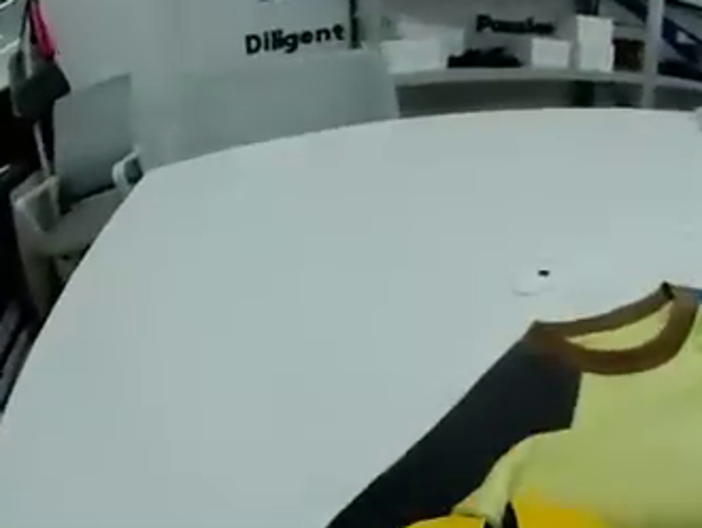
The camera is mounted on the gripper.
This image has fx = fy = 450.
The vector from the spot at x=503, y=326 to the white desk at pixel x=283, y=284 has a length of 18.7 centimetres.
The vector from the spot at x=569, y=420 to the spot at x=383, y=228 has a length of 28.2 centimetres.
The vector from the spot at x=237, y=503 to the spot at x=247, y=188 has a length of 47.3 centimetres.
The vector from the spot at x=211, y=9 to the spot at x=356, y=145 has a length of 189.3 centimetres.
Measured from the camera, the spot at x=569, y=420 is 20.1 centimetres away.
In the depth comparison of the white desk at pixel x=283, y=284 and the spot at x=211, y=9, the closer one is the white desk at pixel x=283, y=284.
